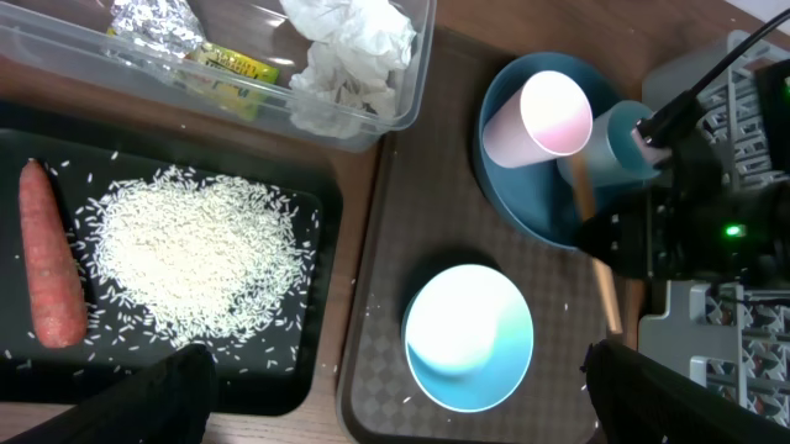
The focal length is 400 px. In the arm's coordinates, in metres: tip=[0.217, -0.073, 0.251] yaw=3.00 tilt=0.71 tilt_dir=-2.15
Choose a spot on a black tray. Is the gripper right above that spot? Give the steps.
Black tray: pixel (53, 137)
Going straight down, the gripper lands at: (291, 311)
Offset right in the image: about -0.180 m
Offset up in the image: about 0.130 m
Image right, in the arm's axes = (cos(yaw), sin(yaw)) = (cos(3.00), sin(3.00)) = (-0.990, 0.141)
Image up, in the arm's axes = (-sin(yaw), cos(yaw)) = (-0.141, -0.990)
Move = offset right * image right + offset up * image up = -0.180 * (-0.990, 0.141) + 0.130 * (-0.141, -0.990) = (0.160, -0.154) m
New position = tip + move = (0.217, -0.073) + (0.160, -0.154) = (0.377, -0.227) m
Length of the move = sqrt(0.160^2 + (-0.154)^2) = 0.222 m
Lined up (within 0.02 m)? 0.222 >= 0.02, so no
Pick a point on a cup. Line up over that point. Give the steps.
Cup: pixel (520, 130)
Going straight down, the gripper lands at: (291, 311)
Offset right in the image: about 0.179 m
Offset up in the image: about 0.156 m
Image right, in the arm's axes = (cos(yaw), sin(yaw)) = (cos(3.00), sin(3.00)) = (-0.990, 0.141)
Image up, in the arm's axes = (-sin(yaw), cos(yaw)) = (-0.141, -0.990)
Move = offset right * image right + offset up * image up = 0.179 * (-0.990, 0.141) + 0.156 * (-0.141, -0.990) = (-0.199, -0.129) m
New position = tip + move = (0.217, -0.073) + (-0.199, -0.129) = (0.018, -0.202) m
Length of the move = sqrt((-0.199)^2 + (-0.129)^2) = 0.237 m
Already lined up (within 0.02 m)? 0.237 >= 0.02, so no
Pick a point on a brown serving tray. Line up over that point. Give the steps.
Brown serving tray: pixel (437, 230)
Going straight down, the gripper lands at: (291, 311)
Offset right in the image: about 0.134 m
Offset up in the image: about 0.077 m
Image right, in the arm's axes = (cos(yaw), sin(yaw)) = (cos(3.00), sin(3.00)) = (-0.990, 0.141)
Image up, in the arm's axes = (-sin(yaw), cos(yaw)) = (-0.141, -0.990)
Move = offset right * image right + offset up * image up = 0.134 * (-0.990, 0.141) + 0.077 * (-0.141, -0.990) = (-0.144, -0.057) m
New position = tip + move = (0.217, -0.073) + (-0.144, -0.057) = (0.073, -0.130) m
Length of the move = sqrt((-0.144)^2 + (-0.057)^2) = 0.155 m
Already lined up (within 0.02 m)? 0.155 >= 0.02, so no
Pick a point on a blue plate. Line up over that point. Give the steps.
Blue plate: pixel (527, 191)
Going straight down, the gripper lands at: (291, 311)
Offset right in the image: about 0.235 m
Offset up in the image: about 0.121 m
Image right, in the arm's axes = (cos(yaw), sin(yaw)) = (cos(3.00), sin(3.00)) = (-0.990, 0.141)
Image up, in the arm's axes = (-sin(yaw), cos(yaw)) = (-0.141, -0.990)
Move = offset right * image right + offset up * image up = 0.235 * (-0.990, 0.141) + 0.121 * (-0.141, -0.990) = (-0.250, -0.087) m
New position = tip + move = (0.217, -0.073) + (-0.250, -0.087) = (-0.033, -0.160) m
Length of the move = sqrt((-0.250)^2 + (-0.087)^2) = 0.265 m
Already lined up (within 0.02 m)? 0.265 >= 0.02, so no
